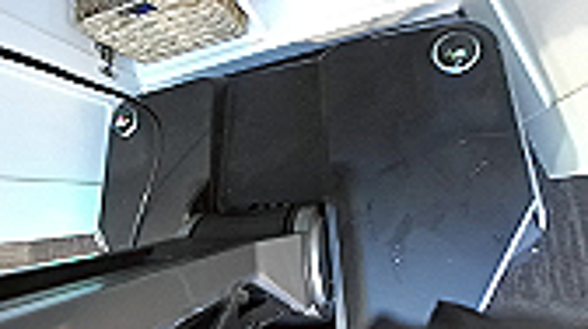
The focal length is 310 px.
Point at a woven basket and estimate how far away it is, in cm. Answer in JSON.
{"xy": [159, 29], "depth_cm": 64.1}
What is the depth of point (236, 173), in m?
0.492
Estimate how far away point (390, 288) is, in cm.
35.8
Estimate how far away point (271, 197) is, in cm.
45.9
